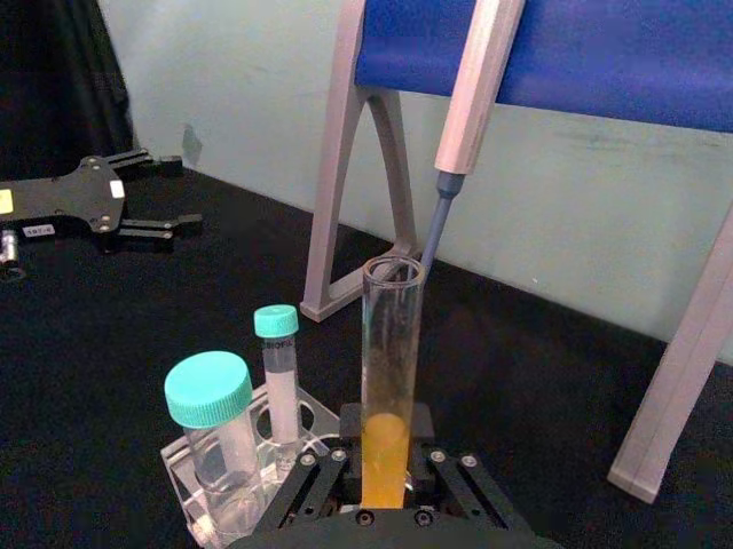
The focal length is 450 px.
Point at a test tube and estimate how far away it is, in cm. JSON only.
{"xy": [387, 286], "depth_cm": 11.8}
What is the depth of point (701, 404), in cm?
33.0
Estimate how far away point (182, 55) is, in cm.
70.3
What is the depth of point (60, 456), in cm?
29.3
